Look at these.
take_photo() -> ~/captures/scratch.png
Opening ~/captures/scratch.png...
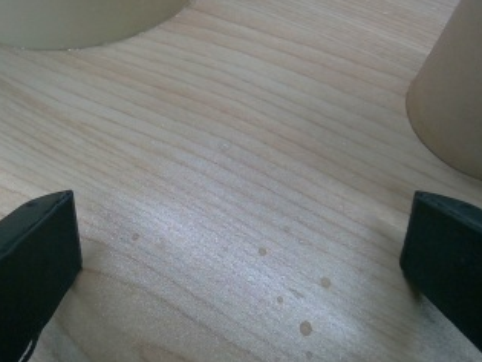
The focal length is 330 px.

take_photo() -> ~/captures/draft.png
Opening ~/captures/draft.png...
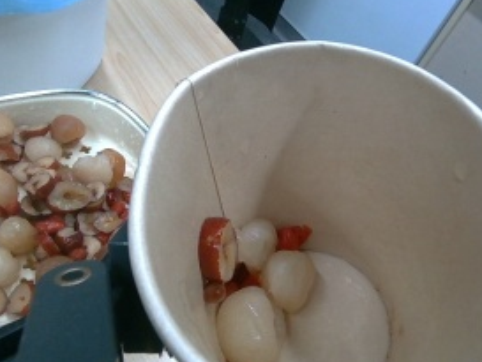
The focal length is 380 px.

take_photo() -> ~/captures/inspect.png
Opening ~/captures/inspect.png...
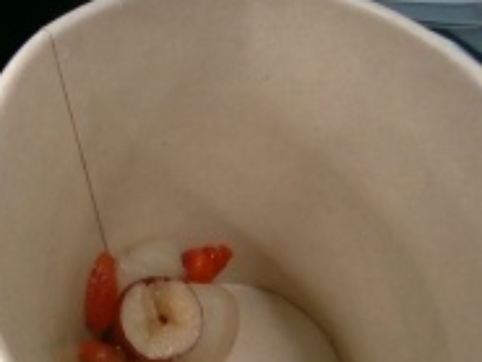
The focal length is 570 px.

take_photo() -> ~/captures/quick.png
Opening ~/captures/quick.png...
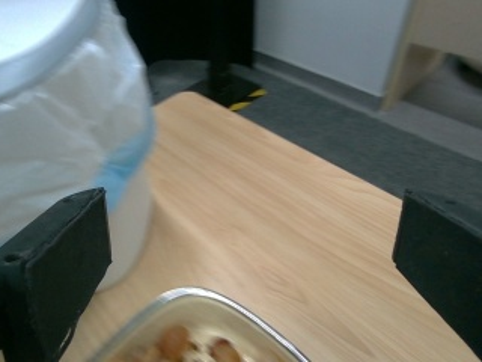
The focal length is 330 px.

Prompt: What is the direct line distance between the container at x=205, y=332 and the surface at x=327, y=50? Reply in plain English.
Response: From the container at x=205, y=332 to the surface at x=327, y=50 it is 62.2 inches.

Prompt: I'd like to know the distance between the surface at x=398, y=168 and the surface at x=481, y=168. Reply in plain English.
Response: The 3D distance between the surface at x=398, y=168 and the surface at x=481, y=168 comes to 12.0 inches.

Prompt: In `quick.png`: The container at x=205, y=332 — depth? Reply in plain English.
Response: In camera coordinates, the container at x=205, y=332 has a depth of 8.4 inches.

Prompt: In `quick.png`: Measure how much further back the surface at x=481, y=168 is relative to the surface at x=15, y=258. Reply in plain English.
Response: The extra depth of the surface at x=481, y=168 over the surface at x=15, y=258 is 49.1 inches.

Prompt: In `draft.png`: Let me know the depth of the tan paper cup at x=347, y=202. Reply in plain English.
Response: In camera coordinates, the tan paper cup at x=347, y=202 has a depth of 5.5 inches.

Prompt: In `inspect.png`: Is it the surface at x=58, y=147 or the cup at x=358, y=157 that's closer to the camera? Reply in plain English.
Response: From the camera's viewpoint, the closer of the surface at x=58, y=147 and the cup at x=358, y=157 is the surface at x=58, y=147.

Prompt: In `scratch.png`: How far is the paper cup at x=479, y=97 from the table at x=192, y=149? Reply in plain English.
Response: The 3D distance between the paper cup at x=479, y=97 and the table at x=192, y=149 comes to 3.3 inches.

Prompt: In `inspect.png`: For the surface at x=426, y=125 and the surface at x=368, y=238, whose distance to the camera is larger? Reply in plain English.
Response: Comparing the surface at x=426, y=125 with the surface at x=368, y=238, the object at greater depth is the surface at x=368, y=238.

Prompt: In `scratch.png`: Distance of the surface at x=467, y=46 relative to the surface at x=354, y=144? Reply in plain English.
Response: distance from the surface at x=354, y=144 to the surface at x=467, y=46 is roughly 1.6 inches

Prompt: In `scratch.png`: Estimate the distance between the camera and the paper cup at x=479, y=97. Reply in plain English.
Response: The z-distance from the camera to the paper cup at x=479, y=97 is 3.8 inches.

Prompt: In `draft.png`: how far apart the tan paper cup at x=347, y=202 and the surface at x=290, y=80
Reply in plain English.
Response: The straight-line distance between the tan paper cup at x=347, y=202 and the surface at x=290, y=80 is 2.3 inches.

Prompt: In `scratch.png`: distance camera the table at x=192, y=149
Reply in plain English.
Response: The camera's distance to the table at x=192, y=149 comes out to 4.4 inches.

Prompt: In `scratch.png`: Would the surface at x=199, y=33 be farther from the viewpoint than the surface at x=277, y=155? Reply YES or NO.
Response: YES

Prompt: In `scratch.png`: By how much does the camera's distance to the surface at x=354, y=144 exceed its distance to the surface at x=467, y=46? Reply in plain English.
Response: The depth gap between the surface at x=467, y=46 and the farther surface at x=354, y=144 is 1.0 inches.

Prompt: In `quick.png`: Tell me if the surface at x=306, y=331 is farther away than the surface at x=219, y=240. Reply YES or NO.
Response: NO

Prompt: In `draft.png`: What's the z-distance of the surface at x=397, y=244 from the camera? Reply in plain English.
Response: The surface at x=397, y=244 is at a depth of 4.9 inches.

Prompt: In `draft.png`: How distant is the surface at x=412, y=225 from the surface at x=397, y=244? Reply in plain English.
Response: The surface at x=397, y=244 and the surface at x=412, y=225 are 0.6 inches apart.

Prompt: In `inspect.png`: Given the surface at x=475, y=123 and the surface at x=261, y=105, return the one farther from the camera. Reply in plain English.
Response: Ranking the surface at x=475, y=123 and the surface at x=261, y=105 by depth, the farther comes out as the surface at x=261, y=105.

